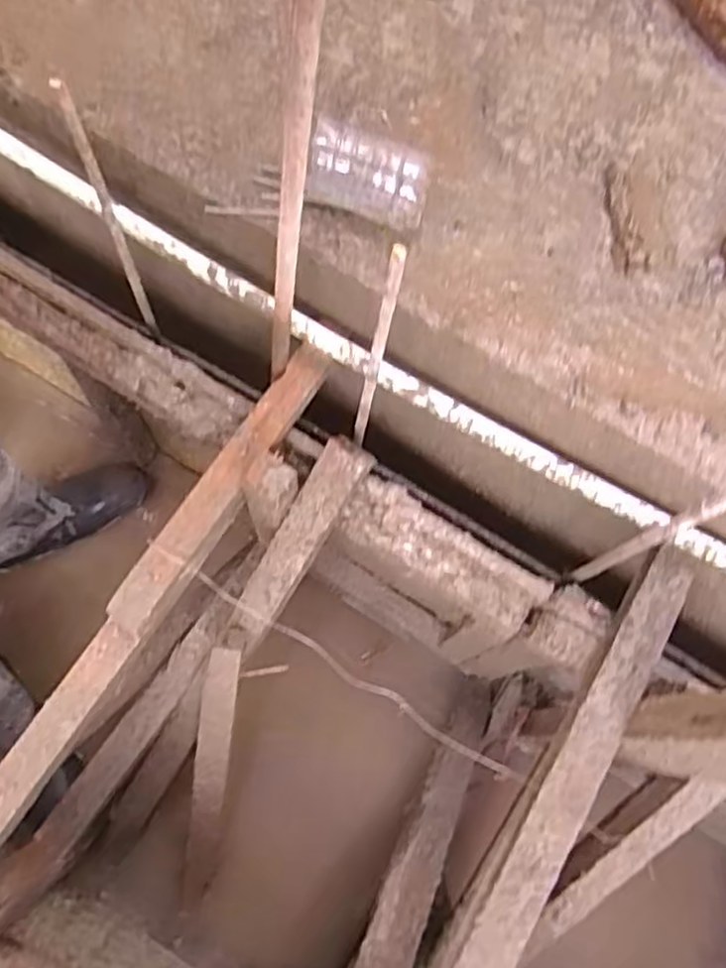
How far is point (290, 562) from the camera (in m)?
0.802
